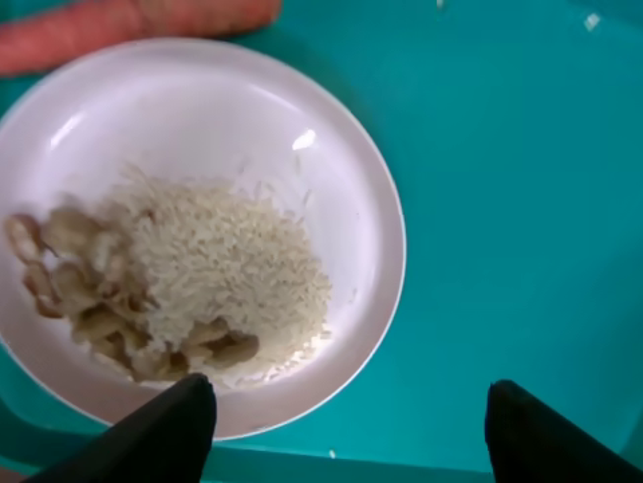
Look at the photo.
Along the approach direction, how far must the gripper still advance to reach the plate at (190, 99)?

roughly 0.122 metres

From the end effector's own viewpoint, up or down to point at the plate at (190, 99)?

up

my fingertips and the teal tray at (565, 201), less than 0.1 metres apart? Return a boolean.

false

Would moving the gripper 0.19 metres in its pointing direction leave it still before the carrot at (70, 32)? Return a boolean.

false

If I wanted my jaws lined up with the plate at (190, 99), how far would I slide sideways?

0.068 metres left

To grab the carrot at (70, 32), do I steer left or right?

left

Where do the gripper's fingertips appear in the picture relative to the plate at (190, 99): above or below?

below

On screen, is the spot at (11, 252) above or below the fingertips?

above

